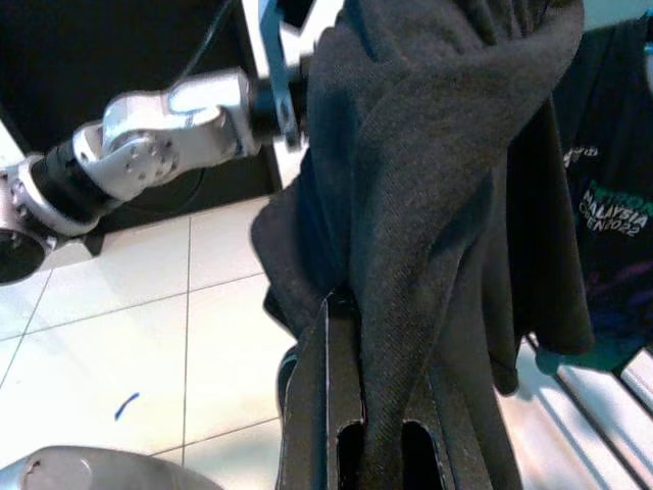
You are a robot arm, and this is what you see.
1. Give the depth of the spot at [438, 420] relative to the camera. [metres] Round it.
Approx. 0.07 metres
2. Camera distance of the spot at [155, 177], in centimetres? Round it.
Approx. 30 centimetres
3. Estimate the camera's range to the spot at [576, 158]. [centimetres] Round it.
Approx. 56 centimetres
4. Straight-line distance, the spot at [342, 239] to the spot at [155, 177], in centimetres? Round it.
Approx. 24 centimetres
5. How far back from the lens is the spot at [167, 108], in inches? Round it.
Approx. 11 inches
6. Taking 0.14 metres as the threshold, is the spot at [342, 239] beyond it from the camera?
No
